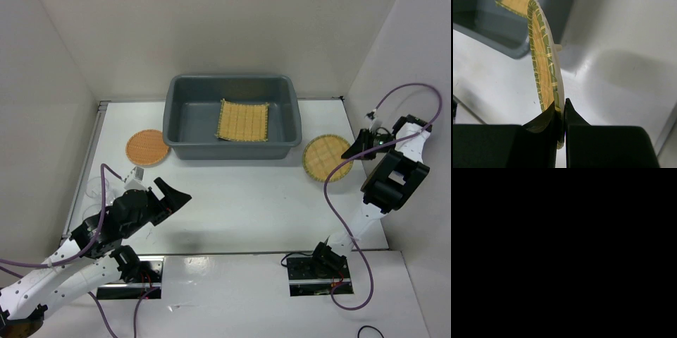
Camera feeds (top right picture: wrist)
Range to the bin @ (x=506, y=31)? ~496 millimeters
How far does the camera sit from the spot at (x=531, y=114)? ~461 millimeters
Between the bin @ (x=506, y=31) and the spot at (x=518, y=122), how far is it? ~331 millimeters
From where this photo was taken, how far away is the spot at (x=514, y=10)? ~465 millimeters
Say the depth of the spot at (x=495, y=56). ~540 millimeters
Does the spot at (x=632, y=44) fall at a range of less than 160 millimeters from the camera? Answer yes or no. no
